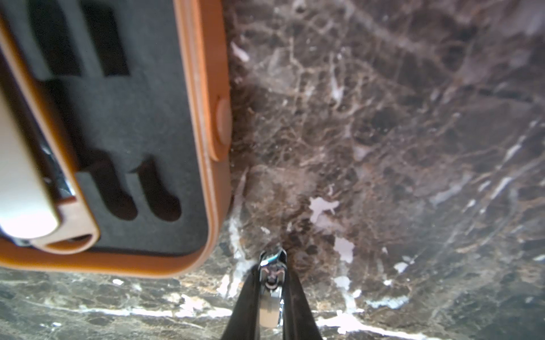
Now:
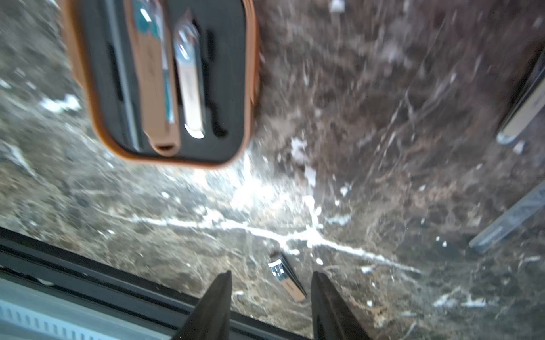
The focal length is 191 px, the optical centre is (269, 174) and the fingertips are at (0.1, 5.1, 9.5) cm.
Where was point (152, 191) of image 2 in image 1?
[97, 278]
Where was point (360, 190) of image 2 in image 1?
[428, 265]
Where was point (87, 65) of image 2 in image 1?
out of view
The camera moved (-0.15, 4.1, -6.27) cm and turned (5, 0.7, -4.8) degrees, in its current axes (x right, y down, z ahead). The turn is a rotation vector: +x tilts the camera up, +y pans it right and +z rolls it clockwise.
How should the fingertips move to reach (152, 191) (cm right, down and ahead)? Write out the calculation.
Match in image 1: (97, 278)
Lens distortion: small
Without the rotation = (97, 278) rotated by (-5, -0.7, 4.8) degrees = (74, 286)
Parallax in y = 286 - 191 = 95 px
Pixels from centre = 286 - 174 = 112 px
Depth = (focal length · move down - pixels from centre · move ahead) / parallax = (191 · 4.1 - 112 · (-6.27)) / 95 = (783.1 - (-702.24)) / 95 = 1485.34 / 95 = 15.6 cm
Right of the camera = (x - centre x) · depth / focal length = (152 - 269) · 15.6 / 191 = -9.6 cm
Down from the camera = (y - centre y) · depth / focal length = (191 - 174) · 15.6 / 191 = 1.4 cm
Offset = (right, down, depth) - fingertips = (-9.6, 1.4, 15.6) - (0.1, 5.1, 9.5) = (-9.7, -3.7, 6.1) cm
Between the fingers? no
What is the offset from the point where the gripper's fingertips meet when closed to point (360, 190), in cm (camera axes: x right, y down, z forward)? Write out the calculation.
Match in image 1: (428, 265)
Lens distortion: small
Without the rotation = (428, 265) rotated by (-5, -0.7, 4.8) degrees = (423, 299)
Parallax in y = 299 - 190 = 109 px
Pixels from centre = 299 - 174 = 125 px
Depth = (focal length · move down - pixels from centre · move ahead) / parallax = (191 · 4.1 - 125 · (-6.27)) / 109 = (783.1 - (-783.75)) / 109 = 1566.85 / 109 = 14.4 cm
Right of the camera = (x - centre x) · depth / focal length = (360 - 269) · 14.4 / 191 = 6.9 cm
Down from the camera = (y - centre y) · depth / focal length = (190 - 174) · 14.4 / 191 = 1.2 cm
Offset = (right, down, depth) - fingertips = (6.9, 1.2, 14.4) - (0.1, 5.1, 9.5) = (6.8, -3.9, 4.9) cm
Between the fingers? no
